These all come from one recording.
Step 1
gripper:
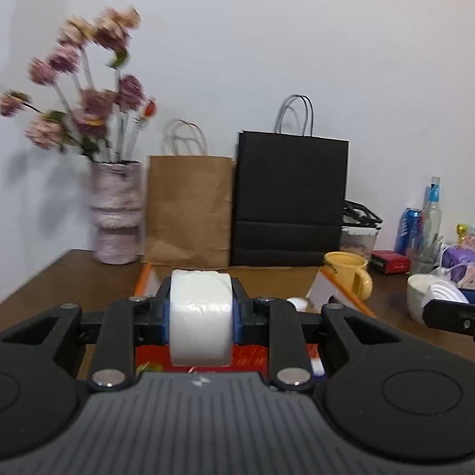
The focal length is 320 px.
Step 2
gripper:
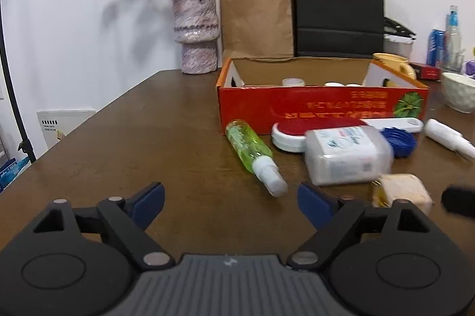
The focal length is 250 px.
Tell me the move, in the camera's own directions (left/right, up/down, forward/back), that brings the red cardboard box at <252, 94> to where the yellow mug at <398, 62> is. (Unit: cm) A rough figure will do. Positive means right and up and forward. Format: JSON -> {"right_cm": 36, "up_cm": 10, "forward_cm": 16}
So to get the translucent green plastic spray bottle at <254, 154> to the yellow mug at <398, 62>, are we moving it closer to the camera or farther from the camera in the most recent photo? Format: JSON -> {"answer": "farther"}
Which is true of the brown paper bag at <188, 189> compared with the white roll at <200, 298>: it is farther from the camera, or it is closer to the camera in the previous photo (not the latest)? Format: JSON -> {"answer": "farther"}
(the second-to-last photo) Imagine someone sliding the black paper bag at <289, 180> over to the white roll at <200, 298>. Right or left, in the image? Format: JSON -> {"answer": "left"}
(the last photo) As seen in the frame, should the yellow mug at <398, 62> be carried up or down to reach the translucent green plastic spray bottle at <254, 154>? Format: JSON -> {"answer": "down"}
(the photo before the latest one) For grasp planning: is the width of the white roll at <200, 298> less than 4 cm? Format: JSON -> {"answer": true}
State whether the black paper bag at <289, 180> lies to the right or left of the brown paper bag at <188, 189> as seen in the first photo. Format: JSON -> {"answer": "right"}
